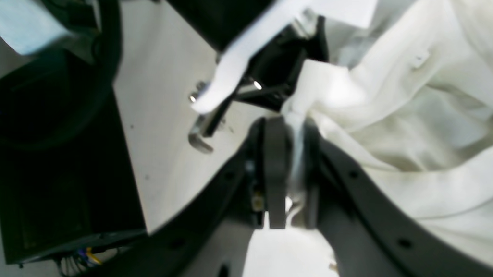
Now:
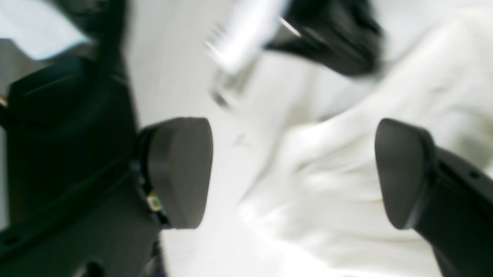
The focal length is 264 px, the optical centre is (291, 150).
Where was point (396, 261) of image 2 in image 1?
hidden
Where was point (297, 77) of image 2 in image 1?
hidden
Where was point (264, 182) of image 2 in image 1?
hidden
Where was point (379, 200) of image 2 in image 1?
hidden
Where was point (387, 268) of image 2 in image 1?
hidden
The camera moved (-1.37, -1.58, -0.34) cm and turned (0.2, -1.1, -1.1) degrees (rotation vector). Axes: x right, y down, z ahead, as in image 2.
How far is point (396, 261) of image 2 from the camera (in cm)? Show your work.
In image 1: hidden, so can't triangulate
Estimated depth: about 22.4 cm
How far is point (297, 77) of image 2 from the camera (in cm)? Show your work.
In image 1: hidden, so can't triangulate
Estimated depth: about 27.1 cm
